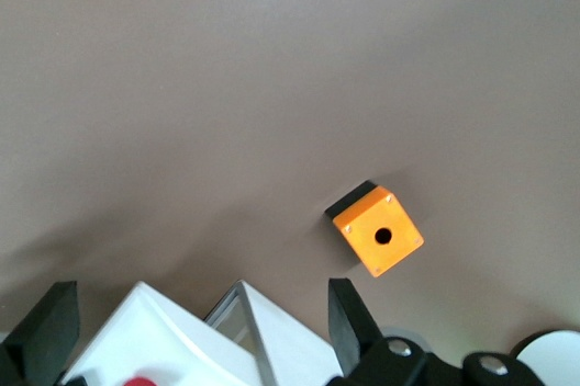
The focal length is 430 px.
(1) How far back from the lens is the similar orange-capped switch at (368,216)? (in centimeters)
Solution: ~48.5 cm
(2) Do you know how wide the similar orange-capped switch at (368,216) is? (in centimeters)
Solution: ~7.3 cm
